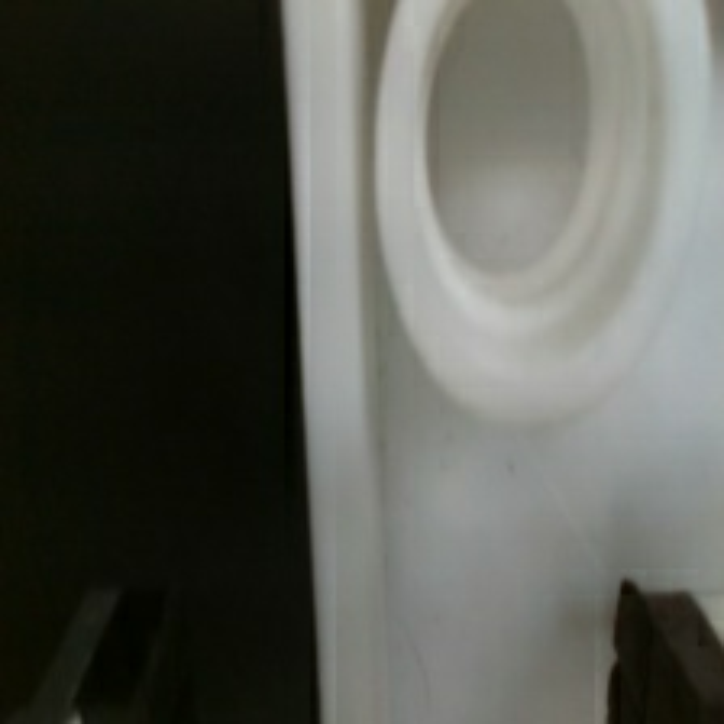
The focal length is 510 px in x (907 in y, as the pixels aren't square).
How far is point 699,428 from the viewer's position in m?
0.094

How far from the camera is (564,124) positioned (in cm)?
9.0

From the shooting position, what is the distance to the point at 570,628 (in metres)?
0.101

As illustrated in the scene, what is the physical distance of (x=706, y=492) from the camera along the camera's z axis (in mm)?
95

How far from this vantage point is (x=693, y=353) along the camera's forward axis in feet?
0.301

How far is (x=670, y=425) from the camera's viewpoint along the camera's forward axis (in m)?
0.094

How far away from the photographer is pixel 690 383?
0.093 metres

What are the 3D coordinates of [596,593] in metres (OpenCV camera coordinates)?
(0.045, 0.026, 0.100)

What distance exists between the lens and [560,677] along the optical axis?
103 millimetres

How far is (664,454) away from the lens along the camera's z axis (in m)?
0.095
